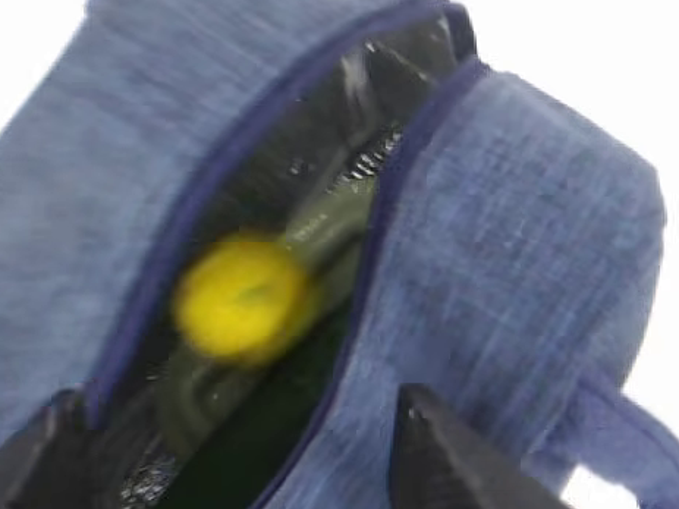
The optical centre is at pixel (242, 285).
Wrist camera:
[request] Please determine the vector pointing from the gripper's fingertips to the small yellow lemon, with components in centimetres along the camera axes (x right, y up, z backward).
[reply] (0.1, 2.3, -3.2)
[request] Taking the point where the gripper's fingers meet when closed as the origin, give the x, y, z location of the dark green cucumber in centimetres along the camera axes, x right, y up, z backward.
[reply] (2.1, 3.9, -3.5)
